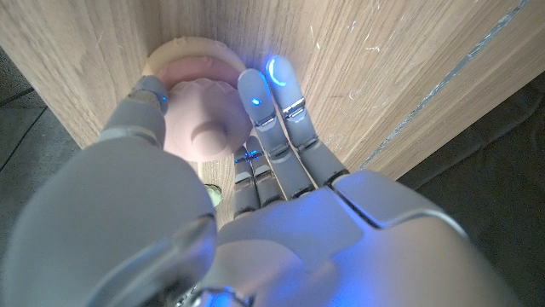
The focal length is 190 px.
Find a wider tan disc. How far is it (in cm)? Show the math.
Position in the image: (184, 51)
Opposite edges: (148, 57), (234, 53)
Span in the image = √((234 - 148)² + (57 - 53)²) = 86 px
Actual span ≈ 6.1 cm
Distance from the camera = focal length × actual span / span in the image = 190 × 6.1 / 86 = 13.5 cm
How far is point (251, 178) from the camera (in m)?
0.137
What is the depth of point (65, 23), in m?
0.117
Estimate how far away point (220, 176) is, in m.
0.298
